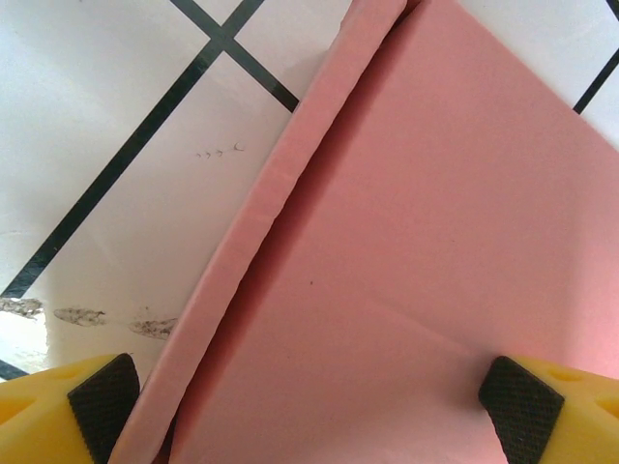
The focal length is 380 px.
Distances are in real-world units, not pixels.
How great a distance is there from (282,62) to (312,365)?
79 mm

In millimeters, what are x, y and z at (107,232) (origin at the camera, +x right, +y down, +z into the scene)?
(-51, 0, 97)

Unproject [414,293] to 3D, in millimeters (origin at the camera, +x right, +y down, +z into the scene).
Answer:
(28, 15, 100)

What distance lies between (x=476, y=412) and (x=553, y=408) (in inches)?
1.74

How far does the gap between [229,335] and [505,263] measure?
3.17 inches

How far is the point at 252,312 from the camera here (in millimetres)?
87

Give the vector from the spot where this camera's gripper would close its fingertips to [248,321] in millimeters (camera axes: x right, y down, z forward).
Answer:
(-15, -14, -7)

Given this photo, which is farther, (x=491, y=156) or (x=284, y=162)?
(x=491, y=156)

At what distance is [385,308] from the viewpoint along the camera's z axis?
97 mm

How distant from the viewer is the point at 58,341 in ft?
0.322

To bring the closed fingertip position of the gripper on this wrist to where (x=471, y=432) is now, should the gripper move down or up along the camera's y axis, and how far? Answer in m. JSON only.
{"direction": "down", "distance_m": 0.024}

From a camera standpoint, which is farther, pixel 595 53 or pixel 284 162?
pixel 595 53

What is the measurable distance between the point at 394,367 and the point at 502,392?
0.025 metres

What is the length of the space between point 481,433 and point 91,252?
0.394ft

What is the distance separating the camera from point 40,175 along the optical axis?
0.298 ft

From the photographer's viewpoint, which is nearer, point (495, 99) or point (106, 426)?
point (106, 426)

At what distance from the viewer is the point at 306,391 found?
0.093 m

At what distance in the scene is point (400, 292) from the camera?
98mm

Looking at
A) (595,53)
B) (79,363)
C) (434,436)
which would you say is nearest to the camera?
(79,363)

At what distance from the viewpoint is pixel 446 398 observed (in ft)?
0.349

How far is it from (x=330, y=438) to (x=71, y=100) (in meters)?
0.104

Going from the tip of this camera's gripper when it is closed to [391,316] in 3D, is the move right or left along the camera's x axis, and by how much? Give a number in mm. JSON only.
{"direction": "right", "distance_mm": 20}

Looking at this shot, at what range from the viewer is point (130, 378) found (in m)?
0.092

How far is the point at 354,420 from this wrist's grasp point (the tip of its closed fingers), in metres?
0.017

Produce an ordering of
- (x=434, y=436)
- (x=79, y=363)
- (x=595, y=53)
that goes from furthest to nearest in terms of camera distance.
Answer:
(x=595, y=53) → (x=434, y=436) → (x=79, y=363)

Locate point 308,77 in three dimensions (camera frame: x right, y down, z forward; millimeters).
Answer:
(0, -43, 104)

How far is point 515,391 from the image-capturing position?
0.083 metres
